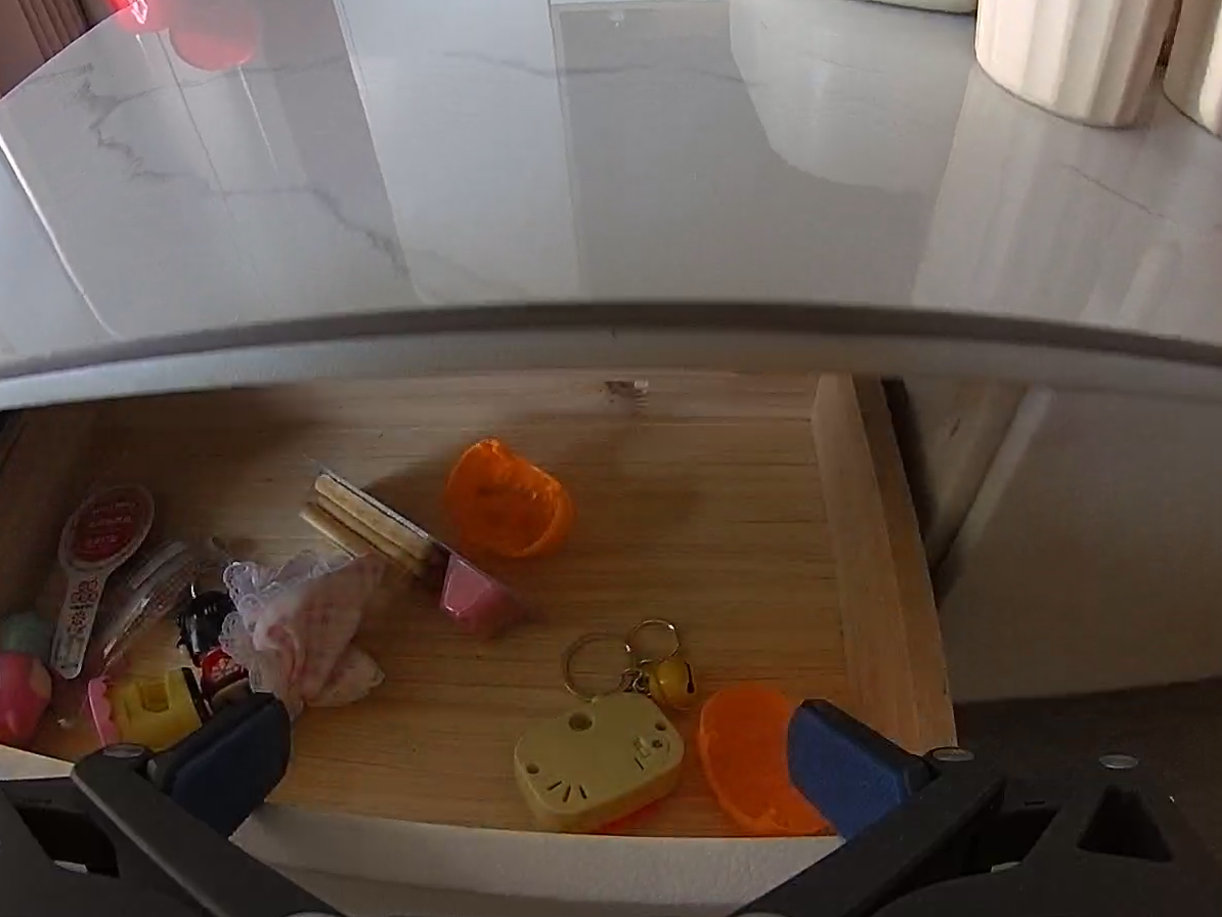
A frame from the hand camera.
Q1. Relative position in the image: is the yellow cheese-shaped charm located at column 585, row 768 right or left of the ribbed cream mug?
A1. left

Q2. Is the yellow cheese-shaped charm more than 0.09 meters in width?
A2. no

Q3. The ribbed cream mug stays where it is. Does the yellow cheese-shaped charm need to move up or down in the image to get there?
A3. up

